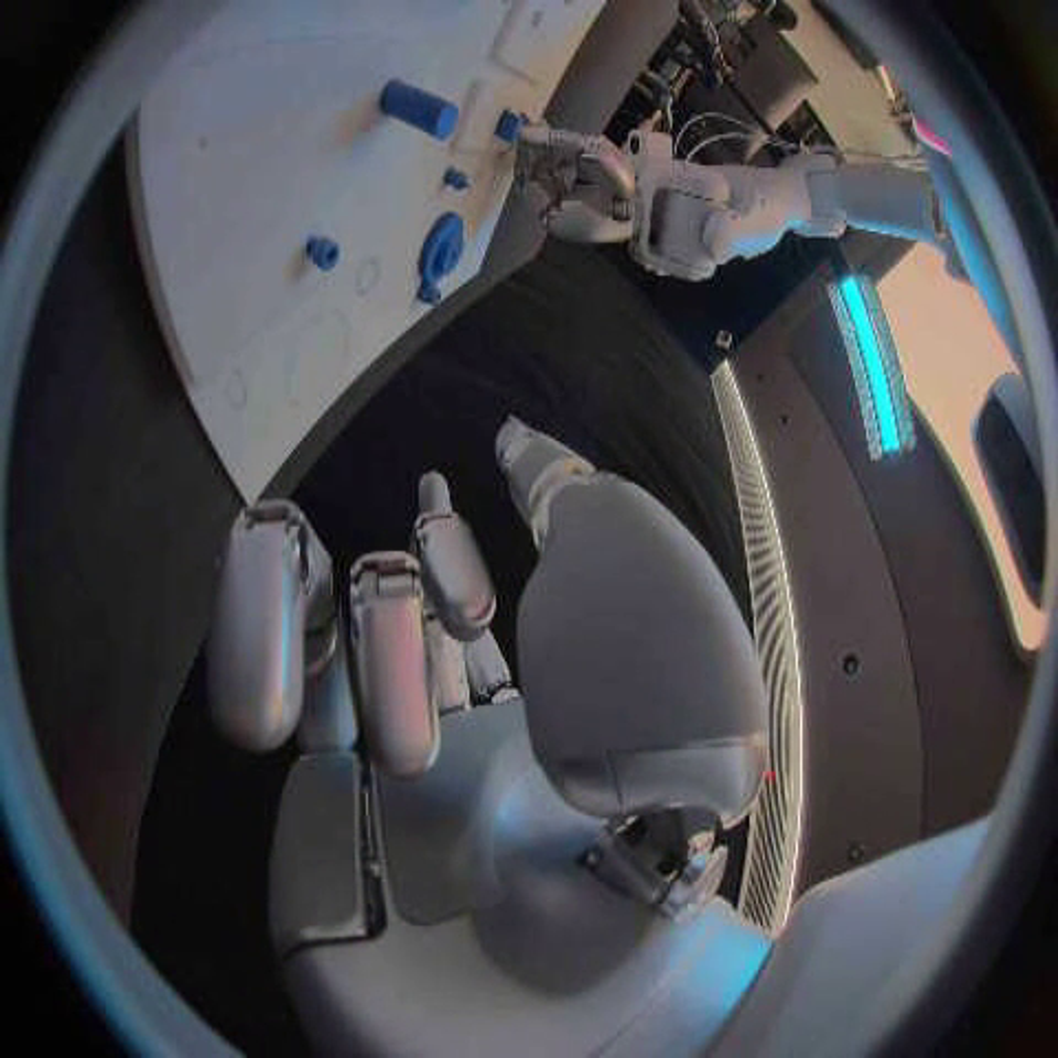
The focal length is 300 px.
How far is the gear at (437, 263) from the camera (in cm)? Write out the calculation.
Real span ≈ 7.5 cm
Edges: (425, 300), (454, 214)
Span in the image = √((454 − 425)² + (300 − 214)²) = 91 px
Depth = focal length × real span / span in the image = 300 × 7.5 / 91 = 24.7 cm
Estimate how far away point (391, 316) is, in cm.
24.0
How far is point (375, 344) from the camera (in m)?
0.24
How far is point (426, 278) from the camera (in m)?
0.24
